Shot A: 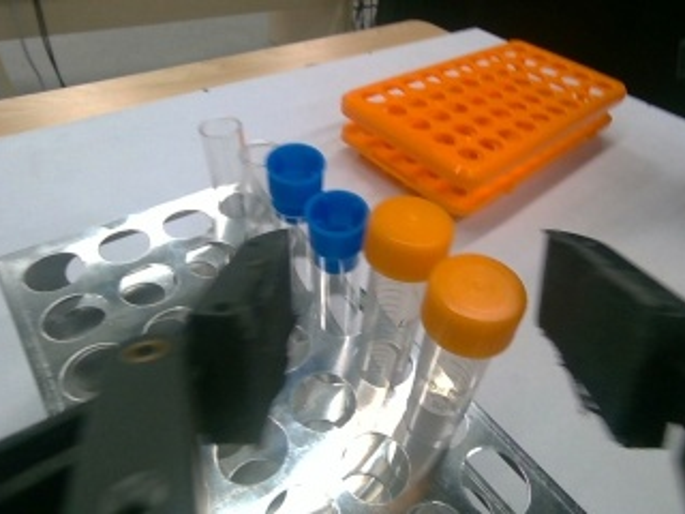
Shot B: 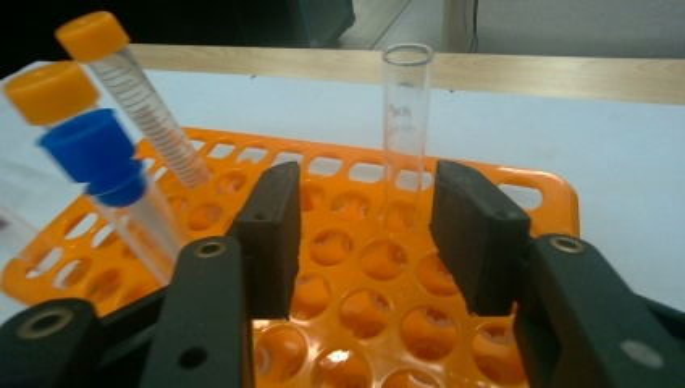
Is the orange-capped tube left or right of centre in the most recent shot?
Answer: Left.
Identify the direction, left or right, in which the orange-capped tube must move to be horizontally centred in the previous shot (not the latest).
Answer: Left.
